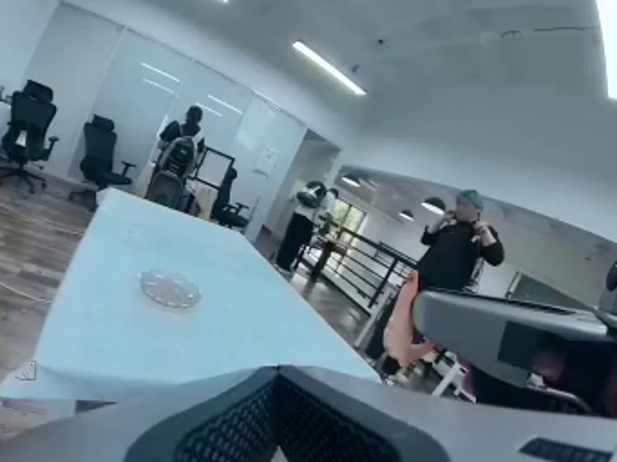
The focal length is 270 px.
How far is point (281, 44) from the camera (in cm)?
375.0
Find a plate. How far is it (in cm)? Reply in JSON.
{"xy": [167, 290], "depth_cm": 62.3}
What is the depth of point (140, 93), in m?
3.241
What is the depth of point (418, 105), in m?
3.781
